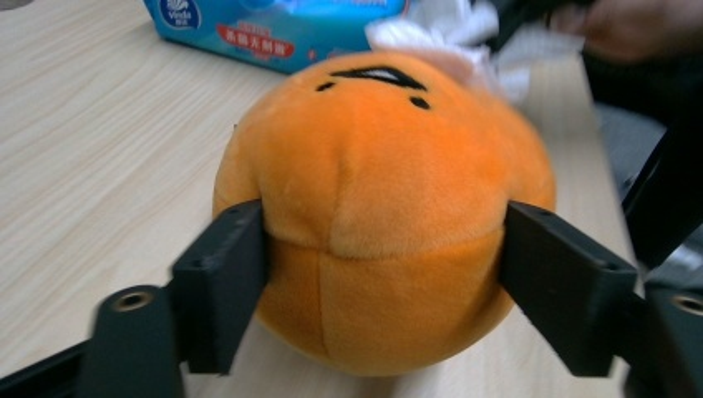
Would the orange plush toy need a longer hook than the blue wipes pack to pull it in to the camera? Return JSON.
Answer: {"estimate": "no"}
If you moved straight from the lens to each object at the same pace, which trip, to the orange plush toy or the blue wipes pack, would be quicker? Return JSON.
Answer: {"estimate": "the orange plush toy"}
